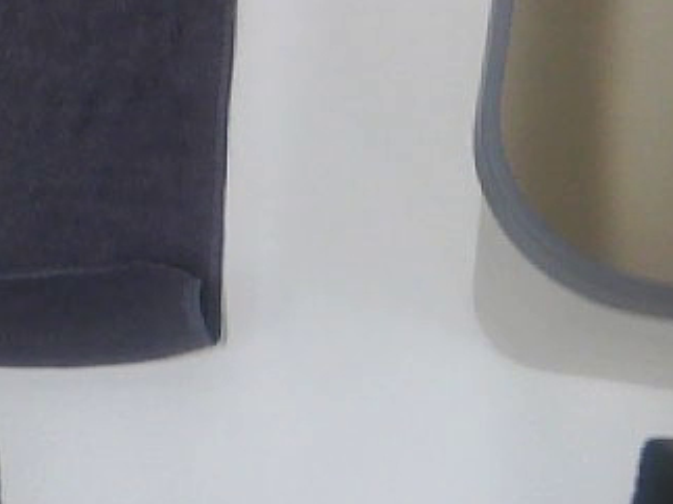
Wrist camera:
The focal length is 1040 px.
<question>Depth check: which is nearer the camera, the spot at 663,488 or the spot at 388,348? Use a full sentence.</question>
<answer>Of the spot at 388,348 and the spot at 663,488, the one nearer the lens is the spot at 663,488.</answer>
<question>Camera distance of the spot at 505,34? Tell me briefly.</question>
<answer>The spot at 505,34 is at a depth of 28.0 cm.</answer>
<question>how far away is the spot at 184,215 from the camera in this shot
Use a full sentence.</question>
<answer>The spot at 184,215 has a depth from the camera of 48.1 cm.</answer>
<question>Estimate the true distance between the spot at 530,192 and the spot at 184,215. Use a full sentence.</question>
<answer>A straight line from the spot at 530,192 to the spot at 184,215 would be 16.0 cm long.</answer>
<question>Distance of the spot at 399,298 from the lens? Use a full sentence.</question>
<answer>The spot at 399,298 appears at a camera distance of 46.8 cm.</answer>
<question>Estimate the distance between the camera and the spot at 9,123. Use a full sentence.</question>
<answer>From the look of it, the spot at 9,123 is 49.6 cm from the camera.</answer>
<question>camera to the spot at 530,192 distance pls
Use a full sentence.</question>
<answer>Looking through the camera, the spot at 530,192 is about 48.0 cm away.</answer>
